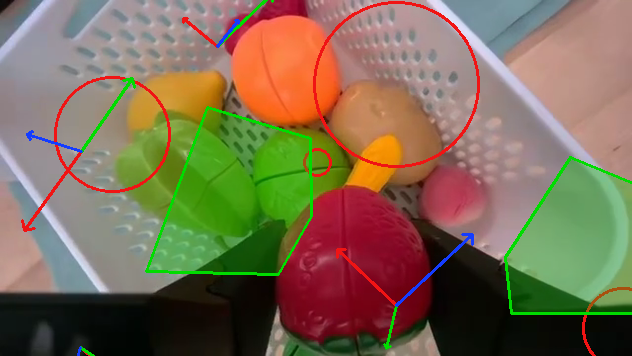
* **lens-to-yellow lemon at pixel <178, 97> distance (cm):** 15.6
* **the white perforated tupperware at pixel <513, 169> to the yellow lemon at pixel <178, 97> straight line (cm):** 15.3
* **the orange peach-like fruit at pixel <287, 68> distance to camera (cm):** 13.8
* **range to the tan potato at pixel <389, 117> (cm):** 14.3
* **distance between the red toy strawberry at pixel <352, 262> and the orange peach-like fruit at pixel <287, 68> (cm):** 9.5
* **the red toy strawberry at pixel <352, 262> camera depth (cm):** 7.4
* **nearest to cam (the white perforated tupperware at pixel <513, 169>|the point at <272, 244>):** point at <272, 244>
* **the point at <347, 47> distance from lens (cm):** 17.6
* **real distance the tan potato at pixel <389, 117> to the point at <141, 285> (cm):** 12.4
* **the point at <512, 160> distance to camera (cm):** 11.8
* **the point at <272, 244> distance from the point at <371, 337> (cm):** 3.4
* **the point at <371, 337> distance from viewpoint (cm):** 7.1
